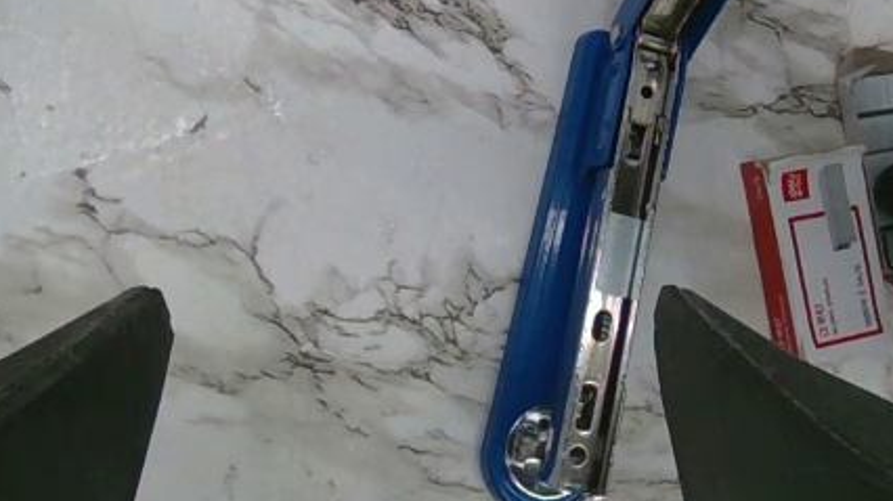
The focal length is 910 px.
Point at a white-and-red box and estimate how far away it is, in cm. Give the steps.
Position in the image: (812, 212)
Edges: (801, 157), (836, 357)
Size in pixels = sqrt((836 - 801)^2 + (357 - 157)^2) = 203 px
Actual size: about 6.6 cm
Distance = focal length * actual size / size in pixels = 910 * 6.6 / 203 = 29.6 cm
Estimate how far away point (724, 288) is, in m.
0.302
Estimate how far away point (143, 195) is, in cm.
26.2
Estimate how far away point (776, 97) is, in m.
0.312
